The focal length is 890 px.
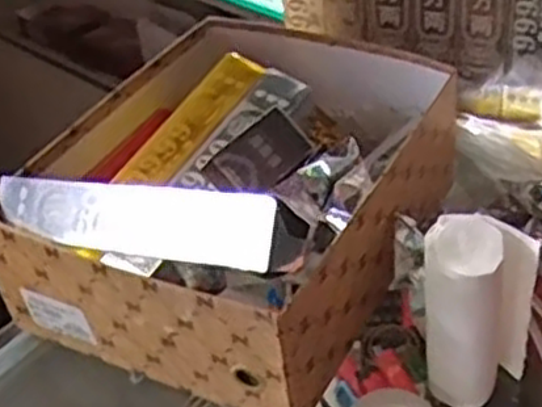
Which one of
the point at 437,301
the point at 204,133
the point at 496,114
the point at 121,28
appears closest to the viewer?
the point at 437,301

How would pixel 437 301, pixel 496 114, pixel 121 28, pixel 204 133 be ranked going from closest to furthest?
pixel 437 301
pixel 204 133
pixel 496 114
pixel 121 28

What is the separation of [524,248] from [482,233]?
0.03 m

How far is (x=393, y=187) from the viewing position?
2.034 feet

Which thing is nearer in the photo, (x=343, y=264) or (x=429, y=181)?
(x=343, y=264)

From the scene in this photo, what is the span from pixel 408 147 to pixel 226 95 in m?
0.15

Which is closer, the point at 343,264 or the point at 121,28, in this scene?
the point at 343,264

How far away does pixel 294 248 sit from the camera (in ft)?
1.62

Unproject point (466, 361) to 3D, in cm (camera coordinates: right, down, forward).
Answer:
(12.4, 10.0, 55.7)

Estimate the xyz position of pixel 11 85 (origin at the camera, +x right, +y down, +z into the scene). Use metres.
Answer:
(-0.447, -0.203, 1.592)

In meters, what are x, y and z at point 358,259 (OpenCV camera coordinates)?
(0.058, 0.037, 0.591)

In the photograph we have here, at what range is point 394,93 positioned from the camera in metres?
0.73

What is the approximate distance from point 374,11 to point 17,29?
2.716ft

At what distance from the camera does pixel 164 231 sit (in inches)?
21.01

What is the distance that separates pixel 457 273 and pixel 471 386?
0.10 metres

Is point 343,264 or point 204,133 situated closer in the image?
point 343,264

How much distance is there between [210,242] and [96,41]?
0.92 meters

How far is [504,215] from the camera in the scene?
2.241ft

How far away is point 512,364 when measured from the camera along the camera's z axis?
59.5 centimetres

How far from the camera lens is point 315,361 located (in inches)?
22.36

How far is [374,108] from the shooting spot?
750 millimetres

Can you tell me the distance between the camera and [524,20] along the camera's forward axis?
0.74 m

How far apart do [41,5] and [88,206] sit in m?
0.99
